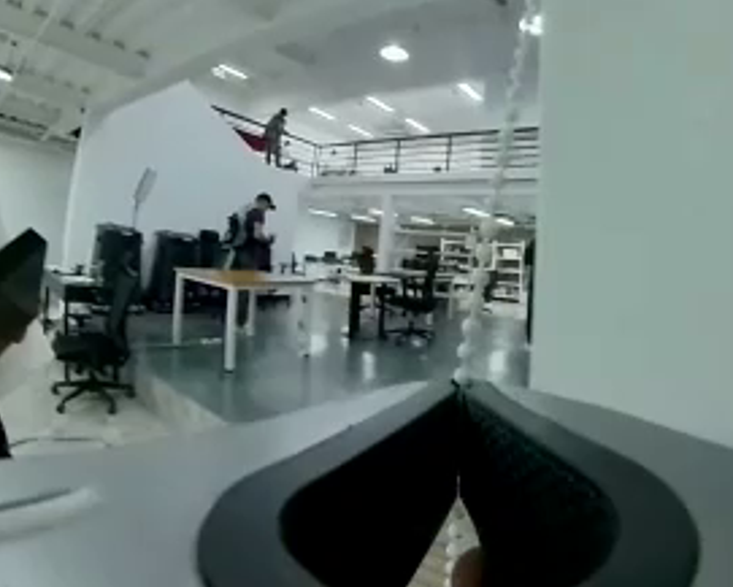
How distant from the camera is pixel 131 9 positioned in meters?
2.256

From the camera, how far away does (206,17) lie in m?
2.257

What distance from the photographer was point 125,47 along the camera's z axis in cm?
285.0

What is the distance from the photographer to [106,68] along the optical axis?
2.878 meters
